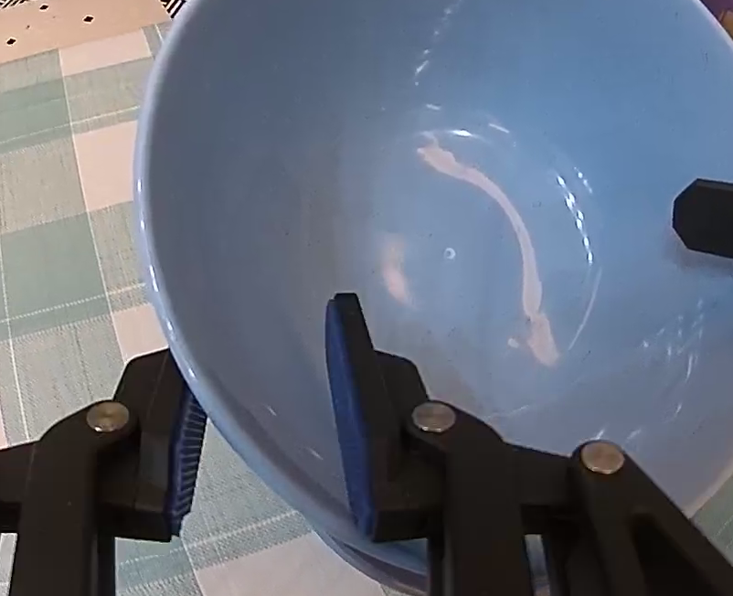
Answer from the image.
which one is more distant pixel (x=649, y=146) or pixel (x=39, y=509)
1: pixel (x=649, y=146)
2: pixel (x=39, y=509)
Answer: 1
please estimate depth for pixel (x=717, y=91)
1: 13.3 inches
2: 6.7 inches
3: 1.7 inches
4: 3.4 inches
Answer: 2
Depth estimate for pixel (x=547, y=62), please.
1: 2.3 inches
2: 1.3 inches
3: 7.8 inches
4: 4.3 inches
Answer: 3
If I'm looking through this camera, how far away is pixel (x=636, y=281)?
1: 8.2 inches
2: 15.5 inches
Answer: 1
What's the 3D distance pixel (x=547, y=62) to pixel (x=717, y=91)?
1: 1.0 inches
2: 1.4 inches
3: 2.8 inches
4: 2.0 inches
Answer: 3
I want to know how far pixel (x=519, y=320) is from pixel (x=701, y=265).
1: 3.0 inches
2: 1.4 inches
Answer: 1
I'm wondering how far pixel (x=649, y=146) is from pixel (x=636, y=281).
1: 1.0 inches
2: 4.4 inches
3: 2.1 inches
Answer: 3
